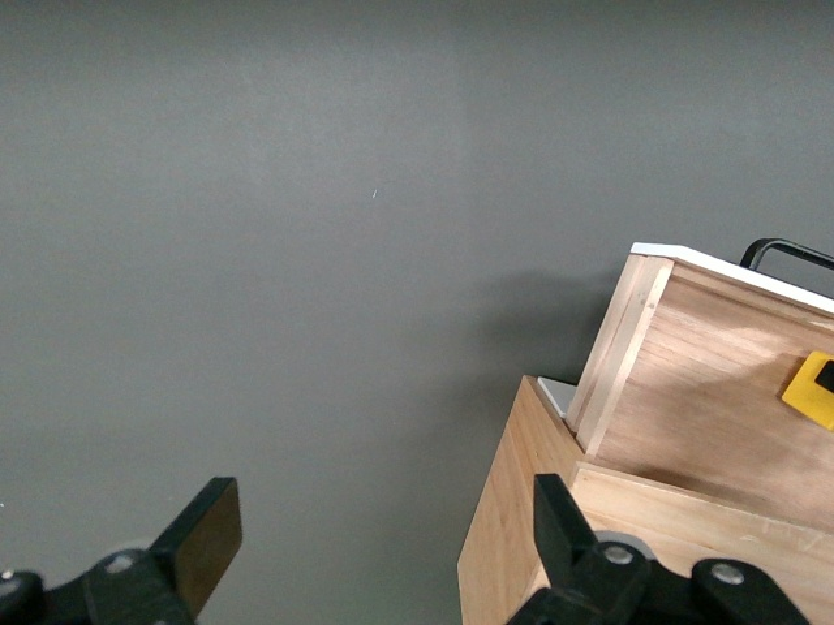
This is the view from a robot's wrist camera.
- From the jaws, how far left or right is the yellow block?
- 32.7 centimetres right, more or less.
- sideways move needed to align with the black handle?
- For the black handle: 31.0 centimetres right.
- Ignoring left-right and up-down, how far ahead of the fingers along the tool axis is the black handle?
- Close to 22.6 centimetres.
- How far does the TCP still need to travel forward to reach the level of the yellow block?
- 25.0 centimetres or so.
